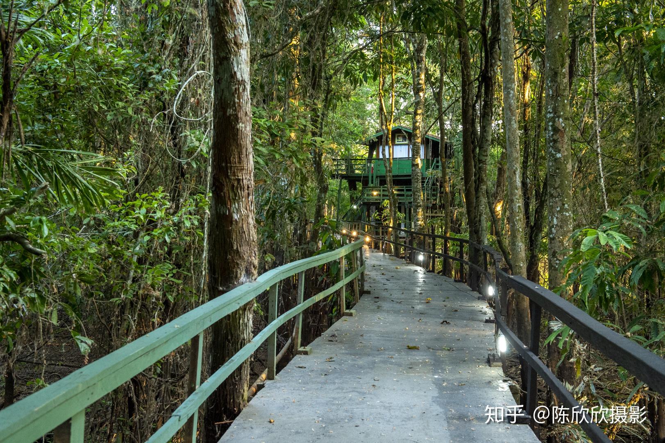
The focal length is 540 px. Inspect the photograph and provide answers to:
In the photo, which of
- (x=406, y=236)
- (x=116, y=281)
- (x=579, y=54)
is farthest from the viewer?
(x=406, y=236)

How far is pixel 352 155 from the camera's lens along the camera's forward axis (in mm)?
43312

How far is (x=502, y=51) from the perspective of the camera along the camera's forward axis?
28.1ft

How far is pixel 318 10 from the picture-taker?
930cm

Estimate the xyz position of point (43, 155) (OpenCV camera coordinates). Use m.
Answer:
(-2.46, -0.56, 4.58)

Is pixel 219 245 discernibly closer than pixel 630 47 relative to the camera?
Yes

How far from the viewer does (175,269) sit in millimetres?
7074

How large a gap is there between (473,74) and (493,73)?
8841 millimetres

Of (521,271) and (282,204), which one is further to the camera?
(282,204)

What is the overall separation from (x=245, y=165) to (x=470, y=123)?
899 centimetres

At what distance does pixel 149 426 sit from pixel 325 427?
3537mm

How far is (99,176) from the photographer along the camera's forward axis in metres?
4.77

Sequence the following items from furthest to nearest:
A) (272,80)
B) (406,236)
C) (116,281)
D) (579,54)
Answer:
(406,236), (579,54), (272,80), (116,281)

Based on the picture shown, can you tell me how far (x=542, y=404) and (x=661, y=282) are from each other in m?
4.66

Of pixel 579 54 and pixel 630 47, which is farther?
pixel 579 54

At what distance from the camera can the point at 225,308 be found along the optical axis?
374 cm

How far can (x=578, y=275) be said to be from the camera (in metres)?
4.98

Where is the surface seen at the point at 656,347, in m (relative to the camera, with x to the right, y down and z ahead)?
(3.62, 1.41, 6.00)

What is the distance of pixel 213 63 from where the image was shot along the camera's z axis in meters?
5.15

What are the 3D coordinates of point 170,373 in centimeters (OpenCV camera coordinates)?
(-239, 224, 791)

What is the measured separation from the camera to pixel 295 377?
557 cm

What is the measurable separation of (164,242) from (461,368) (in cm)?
426

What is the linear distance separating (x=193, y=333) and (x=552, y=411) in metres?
3.67
